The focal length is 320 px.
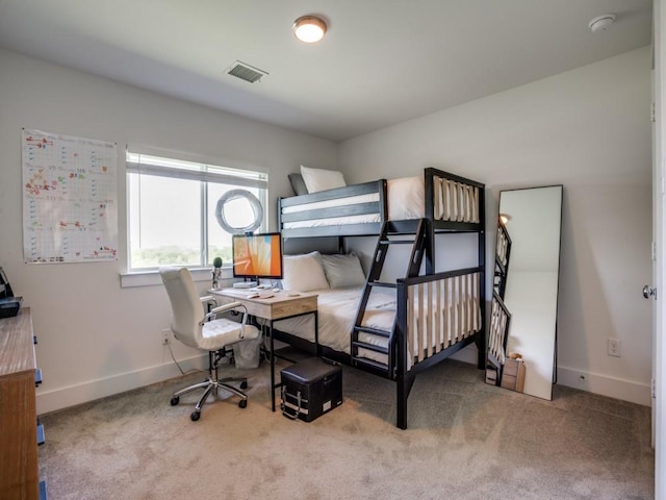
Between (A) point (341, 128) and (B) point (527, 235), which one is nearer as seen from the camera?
(B) point (527, 235)

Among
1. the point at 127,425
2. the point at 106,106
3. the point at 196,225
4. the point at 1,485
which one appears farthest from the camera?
the point at 196,225

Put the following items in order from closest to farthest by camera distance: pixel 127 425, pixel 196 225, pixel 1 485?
pixel 1 485
pixel 127 425
pixel 196 225

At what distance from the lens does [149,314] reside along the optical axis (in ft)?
9.11

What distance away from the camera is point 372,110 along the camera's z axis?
330 centimetres

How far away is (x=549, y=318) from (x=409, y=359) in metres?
1.32

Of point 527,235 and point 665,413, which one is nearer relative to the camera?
point 665,413

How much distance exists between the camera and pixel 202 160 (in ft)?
10.1

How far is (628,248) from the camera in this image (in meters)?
2.34

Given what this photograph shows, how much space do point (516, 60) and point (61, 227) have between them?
3.57 m

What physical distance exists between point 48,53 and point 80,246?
4.40 feet

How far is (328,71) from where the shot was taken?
2.50 m

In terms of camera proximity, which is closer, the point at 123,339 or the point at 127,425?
the point at 127,425

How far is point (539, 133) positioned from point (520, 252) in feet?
3.31

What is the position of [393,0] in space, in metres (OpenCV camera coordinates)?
(0.33, -1.36, 1.76)

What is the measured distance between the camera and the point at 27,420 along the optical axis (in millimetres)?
925

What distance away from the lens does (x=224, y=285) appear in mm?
3244

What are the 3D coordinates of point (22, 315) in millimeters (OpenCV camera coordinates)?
(-1774, 371, 1838)

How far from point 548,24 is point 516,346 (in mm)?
2256

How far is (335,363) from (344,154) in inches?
111

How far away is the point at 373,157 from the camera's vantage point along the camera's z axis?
3965mm

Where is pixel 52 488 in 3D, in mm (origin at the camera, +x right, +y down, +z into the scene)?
(-1382, 1172, 1586)

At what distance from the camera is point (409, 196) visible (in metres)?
2.37
